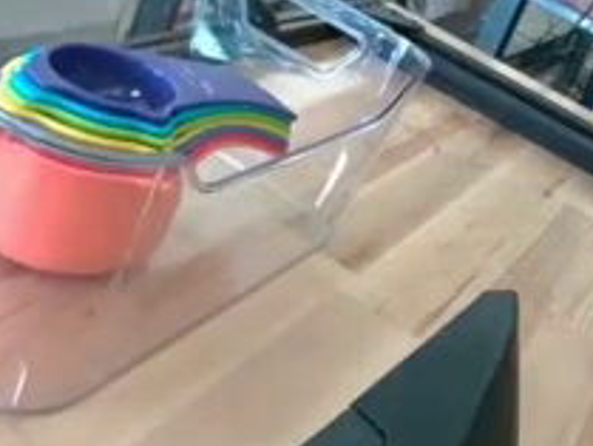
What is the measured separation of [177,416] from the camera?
1.170ft

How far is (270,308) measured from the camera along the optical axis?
432 mm

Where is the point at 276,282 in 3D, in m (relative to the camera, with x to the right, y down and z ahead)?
(-0.007, 0.028, 0.450)

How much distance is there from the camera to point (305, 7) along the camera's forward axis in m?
0.492

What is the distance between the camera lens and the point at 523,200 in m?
0.635

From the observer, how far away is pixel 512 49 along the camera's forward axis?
1.992 metres

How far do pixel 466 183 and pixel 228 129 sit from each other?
25.8 centimetres

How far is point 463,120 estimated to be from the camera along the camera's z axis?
737 millimetres

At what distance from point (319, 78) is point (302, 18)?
0.141ft

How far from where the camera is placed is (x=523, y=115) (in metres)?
0.765

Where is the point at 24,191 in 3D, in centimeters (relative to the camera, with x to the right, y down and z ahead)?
(-9.6, -1.2, 37.3)

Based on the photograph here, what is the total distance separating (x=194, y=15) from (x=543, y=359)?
1.006 feet

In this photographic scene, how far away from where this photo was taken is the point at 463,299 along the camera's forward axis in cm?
49.0

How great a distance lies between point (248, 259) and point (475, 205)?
200 mm

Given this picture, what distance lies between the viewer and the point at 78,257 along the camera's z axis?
390mm

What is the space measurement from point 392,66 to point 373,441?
17.46 inches

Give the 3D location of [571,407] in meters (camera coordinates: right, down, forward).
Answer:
(0.132, 0.090, 0.434)
